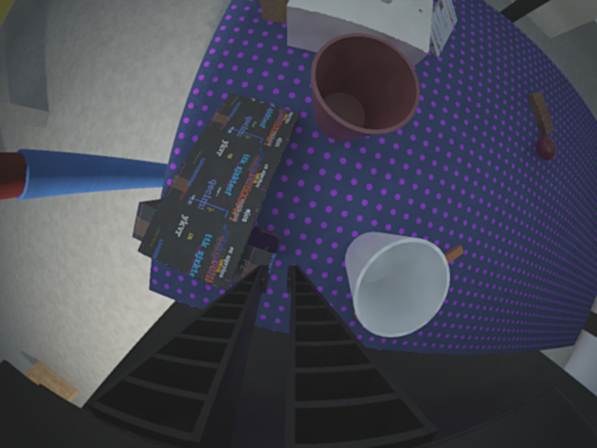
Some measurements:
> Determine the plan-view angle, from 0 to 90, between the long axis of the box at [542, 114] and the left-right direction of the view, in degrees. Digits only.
63
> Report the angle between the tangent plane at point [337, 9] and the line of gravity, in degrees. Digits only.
90
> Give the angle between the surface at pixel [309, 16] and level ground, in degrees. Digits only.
90
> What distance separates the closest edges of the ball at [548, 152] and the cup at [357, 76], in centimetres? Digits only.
29.6
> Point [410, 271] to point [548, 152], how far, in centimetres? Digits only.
31.0
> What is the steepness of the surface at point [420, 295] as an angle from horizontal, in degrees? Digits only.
82
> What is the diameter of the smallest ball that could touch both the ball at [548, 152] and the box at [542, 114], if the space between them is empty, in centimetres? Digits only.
1.1
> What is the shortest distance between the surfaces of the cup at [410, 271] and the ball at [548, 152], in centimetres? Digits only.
29.5
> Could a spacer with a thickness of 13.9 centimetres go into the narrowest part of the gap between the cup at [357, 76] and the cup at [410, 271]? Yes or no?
no
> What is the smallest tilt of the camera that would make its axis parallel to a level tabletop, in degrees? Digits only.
81
